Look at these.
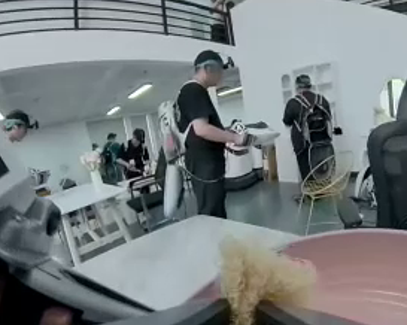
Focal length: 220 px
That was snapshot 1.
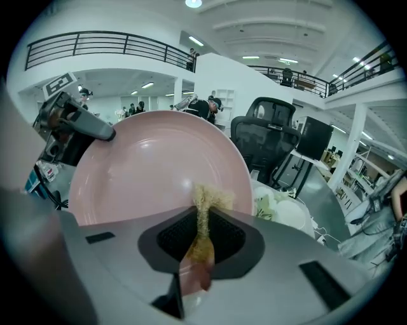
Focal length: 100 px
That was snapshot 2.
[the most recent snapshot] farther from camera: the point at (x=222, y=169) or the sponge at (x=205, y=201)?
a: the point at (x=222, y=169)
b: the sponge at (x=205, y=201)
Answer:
a
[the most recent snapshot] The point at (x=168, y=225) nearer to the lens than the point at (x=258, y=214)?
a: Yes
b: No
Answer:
a
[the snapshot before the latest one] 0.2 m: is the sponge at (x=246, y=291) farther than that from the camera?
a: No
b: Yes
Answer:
a
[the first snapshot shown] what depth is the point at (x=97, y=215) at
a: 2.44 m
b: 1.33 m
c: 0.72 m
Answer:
a
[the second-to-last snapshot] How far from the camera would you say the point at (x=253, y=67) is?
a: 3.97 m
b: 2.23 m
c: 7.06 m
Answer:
a
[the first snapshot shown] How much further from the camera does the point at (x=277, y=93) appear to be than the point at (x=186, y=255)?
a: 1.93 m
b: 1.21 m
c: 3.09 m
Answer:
c
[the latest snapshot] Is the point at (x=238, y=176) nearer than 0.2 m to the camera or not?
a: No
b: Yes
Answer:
b
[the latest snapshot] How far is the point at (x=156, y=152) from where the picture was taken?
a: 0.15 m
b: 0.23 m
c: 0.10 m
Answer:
a
